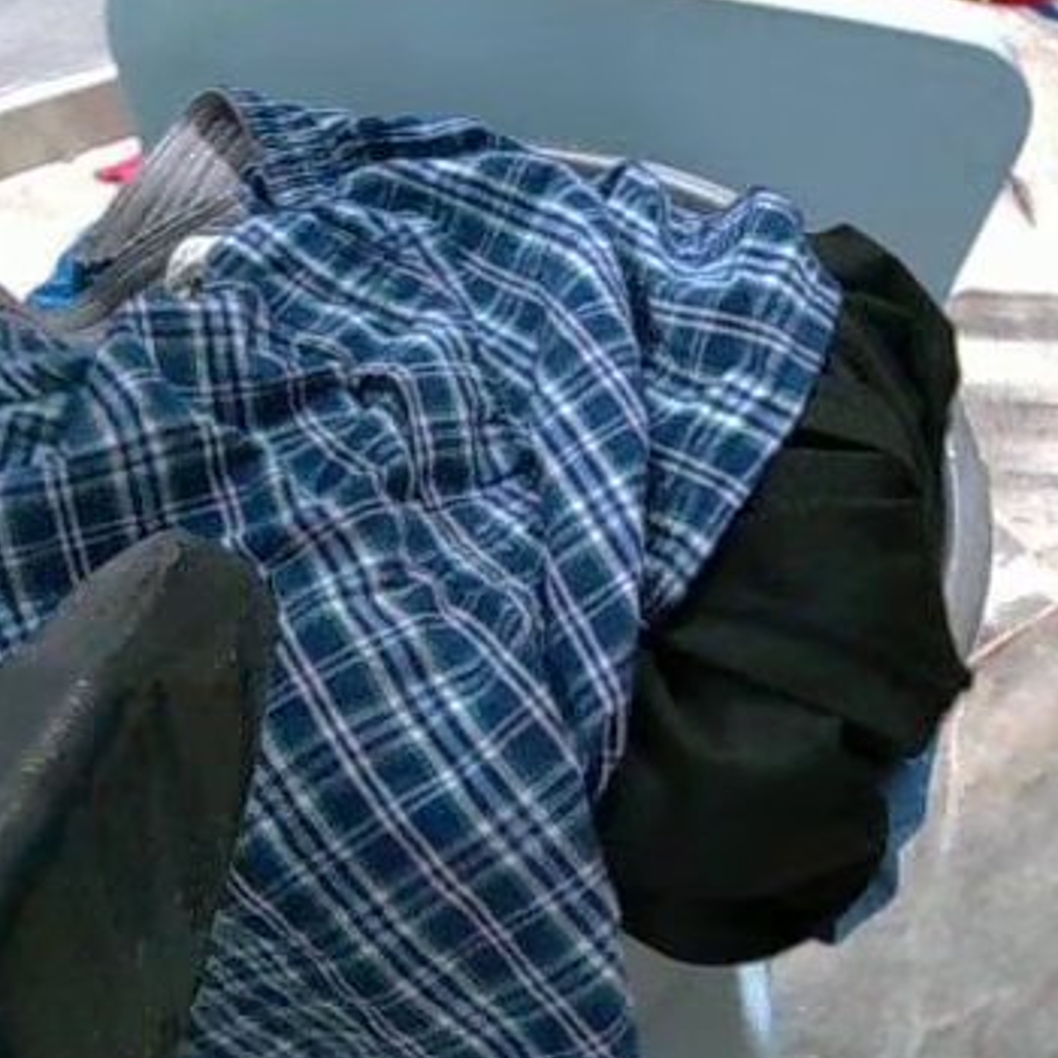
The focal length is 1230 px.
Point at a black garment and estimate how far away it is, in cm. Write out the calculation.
Location: (802, 675)
Endpoints: (708, 570), (964, 678)
Size in pixels = sqrt((964 - 708)^2 + (678 - 570)^2) = 278 px
Actual size: about 6.8 cm
Distance from the camera = focal length * actual size / size in pixels = 1230 * 6.8 / 278 = 30.1 cm
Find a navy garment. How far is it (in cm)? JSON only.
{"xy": [479, 388], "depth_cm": 33.1}
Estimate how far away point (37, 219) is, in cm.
132.0
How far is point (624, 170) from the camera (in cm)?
38.8
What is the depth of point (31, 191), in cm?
134.5
